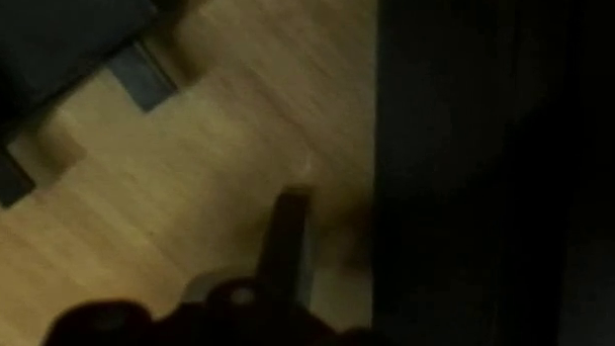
**Question:** The spot at pixel (x=487, y=328) — depth?
**Answer:** The camera is 15.1 cm from the spot at pixel (x=487, y=328).

**Question:** Tell me the distance from the camera to the spot at pixel (x=152, y=247).
**Answer:** Approximately 17.1 cm.

**Question:** How far is the spot at pixel (x=50, y=312) beyond the spot at pixel (x=320, y=42) as seen from the camera?
**Answer:** 2.8 cm farther.

**Question:** The spot at pixel (x=190, y=96) is how far from the camera?
**Answer:** 15.8 cm or so.

